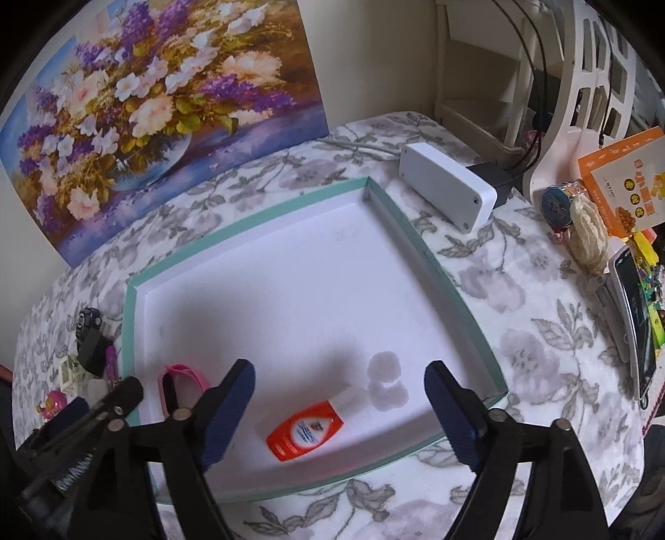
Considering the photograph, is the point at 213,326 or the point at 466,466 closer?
the point at 466,466

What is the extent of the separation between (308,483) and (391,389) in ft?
0.308

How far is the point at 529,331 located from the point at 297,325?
0.203 meters

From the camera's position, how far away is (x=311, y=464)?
15.3cm

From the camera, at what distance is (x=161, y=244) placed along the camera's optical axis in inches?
11.21

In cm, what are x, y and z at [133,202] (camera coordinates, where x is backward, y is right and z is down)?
(-30.8, -34.6, -15.1)

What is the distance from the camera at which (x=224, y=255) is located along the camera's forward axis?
25.1cm

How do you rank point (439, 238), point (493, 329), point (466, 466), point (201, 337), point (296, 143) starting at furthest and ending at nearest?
point (296, 143)
point (439, 238)
point (201, 337)
point (493, 329)
point (466, 466)

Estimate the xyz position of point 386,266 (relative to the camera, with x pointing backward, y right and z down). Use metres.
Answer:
(-0.221, 0.043, -0.022)

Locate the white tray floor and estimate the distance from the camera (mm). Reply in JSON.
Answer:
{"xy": [316, 266], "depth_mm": 230}

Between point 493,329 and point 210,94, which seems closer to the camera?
point 493,329

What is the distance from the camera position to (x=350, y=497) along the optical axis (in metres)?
0.138

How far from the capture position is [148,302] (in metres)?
0.238

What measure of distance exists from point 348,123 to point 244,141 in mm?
178

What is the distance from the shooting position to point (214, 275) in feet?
0.787

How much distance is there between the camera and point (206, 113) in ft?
0.855

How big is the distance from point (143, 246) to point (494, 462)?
1.384ft

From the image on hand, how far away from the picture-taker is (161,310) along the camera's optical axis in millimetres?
229
